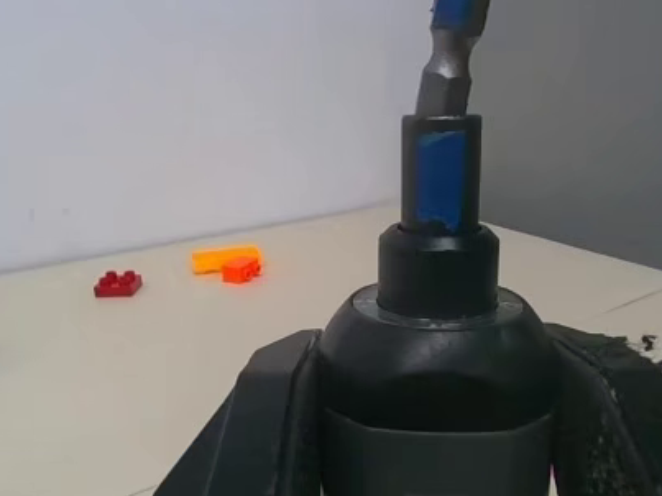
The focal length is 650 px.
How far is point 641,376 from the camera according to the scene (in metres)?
0.07

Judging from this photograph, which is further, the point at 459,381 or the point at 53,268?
the point at 53,268

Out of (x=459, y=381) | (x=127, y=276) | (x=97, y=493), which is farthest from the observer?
(x=127, y=276)

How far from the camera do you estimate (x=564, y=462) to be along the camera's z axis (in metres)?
0.08

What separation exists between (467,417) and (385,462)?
0.01 m

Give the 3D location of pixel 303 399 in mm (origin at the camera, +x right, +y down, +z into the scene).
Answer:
(-3, 19, 78)

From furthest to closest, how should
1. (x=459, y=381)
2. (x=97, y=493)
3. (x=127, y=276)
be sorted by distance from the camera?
1. (x=127, y=276)
2. (x=97, y=493)
3. (x=459, y=381)

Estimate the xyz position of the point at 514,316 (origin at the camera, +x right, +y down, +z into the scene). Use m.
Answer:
(0.024, 0.009, 0.083)

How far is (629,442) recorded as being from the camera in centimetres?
6.3

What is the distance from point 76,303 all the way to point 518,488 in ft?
1.72

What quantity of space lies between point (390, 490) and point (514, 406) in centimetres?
1.9

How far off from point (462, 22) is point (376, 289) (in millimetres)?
38

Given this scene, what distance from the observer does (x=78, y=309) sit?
531 mm

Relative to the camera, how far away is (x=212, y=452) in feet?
0.23

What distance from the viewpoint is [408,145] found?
0.270 ft

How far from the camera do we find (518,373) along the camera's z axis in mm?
78

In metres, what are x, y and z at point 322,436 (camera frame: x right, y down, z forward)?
(-0.001, 0.025, 0.086)

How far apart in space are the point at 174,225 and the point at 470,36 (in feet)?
2.19

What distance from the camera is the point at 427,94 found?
3.20 inches

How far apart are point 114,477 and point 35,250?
39.6 cm

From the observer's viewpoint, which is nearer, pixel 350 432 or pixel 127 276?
pixel 350 432

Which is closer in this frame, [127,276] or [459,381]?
[459,381]

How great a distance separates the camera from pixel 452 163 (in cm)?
8.0
